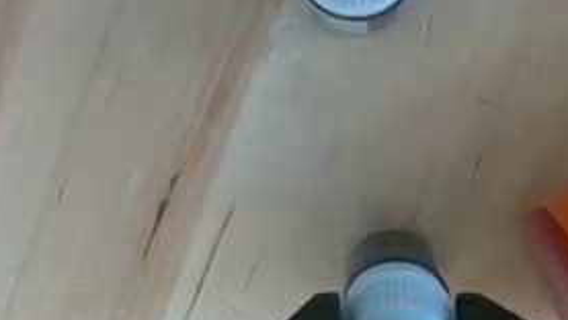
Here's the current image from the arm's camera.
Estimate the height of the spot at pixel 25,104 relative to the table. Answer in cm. around 0.0 cm
